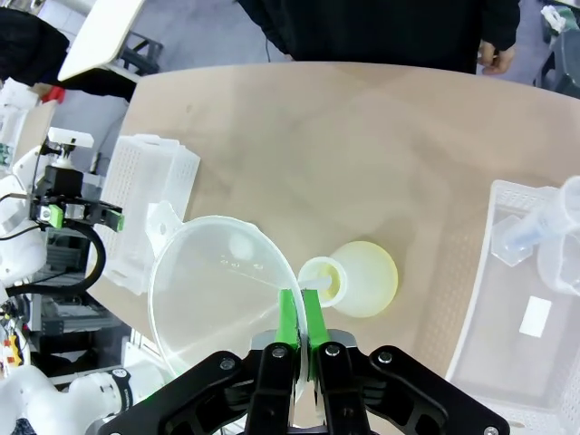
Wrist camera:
1. How far does pixel column 223, row 168 lie from the point of view of this shot, in cm? Digits only.
58.6
2. How far does pixel column 456, row 136 lie from the point of view of this shot, in cm? Digits only.
41.6
3. How far does pixel column 77, row 22 lie from the point of view of this shot, in cm? Digits only.
221.0
4. How far does pixel column 167, row 152 lie from the point of view of this shot, in cm? Digits only.
63.8
5. How far does pixel column 35, row 102 lie from the point of view of this shot, in cm? Digits only.
299.0
6. How far does pixel column 526, row 146 lie from the point of view of this shot, in cm? Digits only.
36.8
7. camera to pixel column 35, row 93 distance pls
[cm] Digits only.
295.0
